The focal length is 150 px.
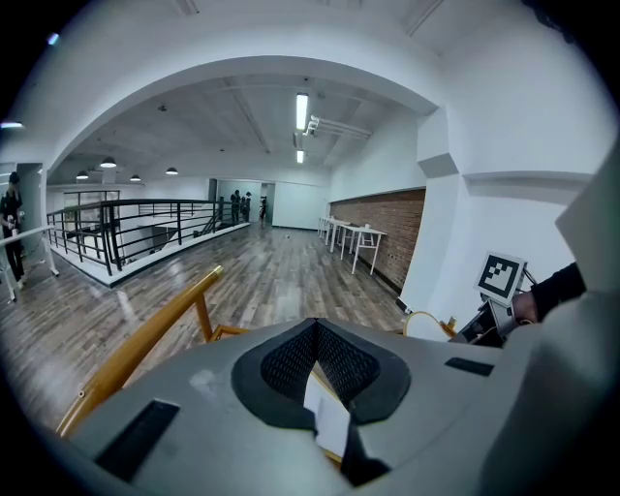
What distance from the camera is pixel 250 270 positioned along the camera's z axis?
2.097 metres

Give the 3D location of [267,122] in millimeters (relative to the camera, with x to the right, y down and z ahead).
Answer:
(-1259, -3481, 3255)

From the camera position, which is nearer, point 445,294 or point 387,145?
point 445,294

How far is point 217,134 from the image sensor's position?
12.270ft

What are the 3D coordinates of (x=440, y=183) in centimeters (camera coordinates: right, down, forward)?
(121.6, -61.8, 108.5)

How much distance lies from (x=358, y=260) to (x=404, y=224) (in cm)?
147.6

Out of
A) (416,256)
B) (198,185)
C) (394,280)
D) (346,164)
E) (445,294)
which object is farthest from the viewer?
(198,185)

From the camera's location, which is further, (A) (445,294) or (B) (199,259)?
(B) (199,259)

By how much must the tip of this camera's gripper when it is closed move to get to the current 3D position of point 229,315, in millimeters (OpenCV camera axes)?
(-766, 555, 1044)

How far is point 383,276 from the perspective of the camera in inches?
89.84

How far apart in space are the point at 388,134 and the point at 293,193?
4289 millimetres

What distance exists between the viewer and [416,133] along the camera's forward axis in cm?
139.2

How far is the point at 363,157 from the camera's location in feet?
9.686

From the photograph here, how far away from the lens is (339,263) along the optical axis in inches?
111.99

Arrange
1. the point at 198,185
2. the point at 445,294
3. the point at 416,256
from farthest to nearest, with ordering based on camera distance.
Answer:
the point at 198,185, the point at 416,256, the point at 445,294

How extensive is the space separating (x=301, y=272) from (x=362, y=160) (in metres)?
2.853

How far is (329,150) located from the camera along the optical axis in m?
4.496

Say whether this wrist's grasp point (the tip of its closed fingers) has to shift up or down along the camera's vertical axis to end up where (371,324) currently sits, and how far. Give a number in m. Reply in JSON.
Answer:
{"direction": "down", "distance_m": 0.676}

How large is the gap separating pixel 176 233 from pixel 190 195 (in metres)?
4.025

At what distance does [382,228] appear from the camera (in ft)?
8.013

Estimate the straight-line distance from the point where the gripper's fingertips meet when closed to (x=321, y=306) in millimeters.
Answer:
1494

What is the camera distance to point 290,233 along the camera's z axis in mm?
5442

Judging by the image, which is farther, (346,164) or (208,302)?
(346,164)

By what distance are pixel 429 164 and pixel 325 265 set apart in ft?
7.030

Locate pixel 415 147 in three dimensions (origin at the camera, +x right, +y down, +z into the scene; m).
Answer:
(1.309, -1.293, 1.454)

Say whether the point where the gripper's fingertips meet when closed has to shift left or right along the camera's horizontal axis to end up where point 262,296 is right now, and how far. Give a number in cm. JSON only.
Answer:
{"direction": "left", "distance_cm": 56.7}

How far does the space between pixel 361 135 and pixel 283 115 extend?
2.007 meters
